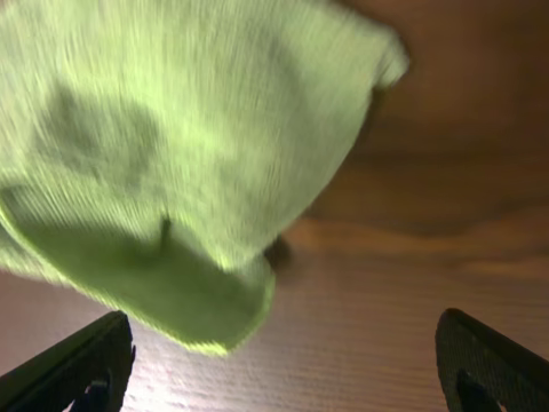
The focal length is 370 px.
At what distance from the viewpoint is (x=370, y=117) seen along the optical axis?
182 millimetres

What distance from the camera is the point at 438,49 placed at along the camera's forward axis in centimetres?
17.9

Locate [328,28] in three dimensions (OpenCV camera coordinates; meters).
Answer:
(0.025, -0.083, 0.171)

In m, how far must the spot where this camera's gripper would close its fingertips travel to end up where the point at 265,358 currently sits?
0.095

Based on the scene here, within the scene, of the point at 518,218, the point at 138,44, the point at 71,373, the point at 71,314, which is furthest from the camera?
the point at 71,314

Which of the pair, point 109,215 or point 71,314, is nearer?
point 109,215

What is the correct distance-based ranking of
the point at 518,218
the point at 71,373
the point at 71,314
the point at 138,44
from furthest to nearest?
the point at 71,314 → the point at 518,218 → the point at 138,44 → the point at 71,373

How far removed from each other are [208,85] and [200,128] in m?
0.018

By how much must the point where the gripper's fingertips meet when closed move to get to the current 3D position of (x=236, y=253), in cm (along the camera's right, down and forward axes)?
(-1.7, -1.5, 6.0)

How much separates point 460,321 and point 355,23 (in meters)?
0.148

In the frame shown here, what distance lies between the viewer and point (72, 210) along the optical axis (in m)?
0.156

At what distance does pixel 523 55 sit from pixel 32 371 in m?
0.221

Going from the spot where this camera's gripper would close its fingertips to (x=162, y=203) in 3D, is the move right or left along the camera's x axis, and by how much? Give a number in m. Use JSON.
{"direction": "left", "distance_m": 0.050}

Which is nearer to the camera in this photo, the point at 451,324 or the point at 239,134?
the point at 451,324

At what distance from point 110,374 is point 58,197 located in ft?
0.310

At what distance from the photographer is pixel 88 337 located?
0.081 metres

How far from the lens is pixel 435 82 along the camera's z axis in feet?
0.586

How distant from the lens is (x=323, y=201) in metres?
0.182

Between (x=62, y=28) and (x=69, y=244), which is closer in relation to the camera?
(x=69, y=244)

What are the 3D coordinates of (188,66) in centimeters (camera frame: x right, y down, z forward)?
(-3.5, -5.6, 14.9)

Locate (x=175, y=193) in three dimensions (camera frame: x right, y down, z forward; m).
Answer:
(-0.043, -0.005, 0.162)

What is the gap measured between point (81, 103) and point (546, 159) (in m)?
0.210

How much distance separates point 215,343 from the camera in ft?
0.461

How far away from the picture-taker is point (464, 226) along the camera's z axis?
0.573 ft

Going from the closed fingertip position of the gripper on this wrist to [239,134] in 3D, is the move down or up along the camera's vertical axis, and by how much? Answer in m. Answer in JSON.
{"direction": "up", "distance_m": 0.063}

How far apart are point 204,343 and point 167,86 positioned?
102 mm

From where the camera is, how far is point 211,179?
0.511ft
